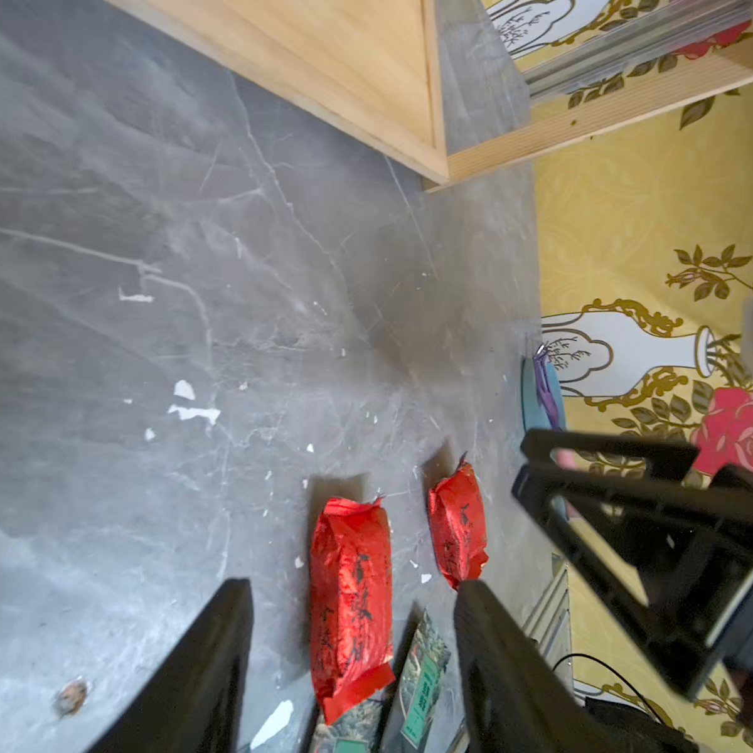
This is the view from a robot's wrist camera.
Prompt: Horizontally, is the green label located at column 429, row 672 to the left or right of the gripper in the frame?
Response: right

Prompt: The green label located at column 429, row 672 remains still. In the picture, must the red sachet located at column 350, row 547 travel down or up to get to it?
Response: down

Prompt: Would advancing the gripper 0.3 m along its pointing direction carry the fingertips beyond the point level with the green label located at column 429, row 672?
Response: yes

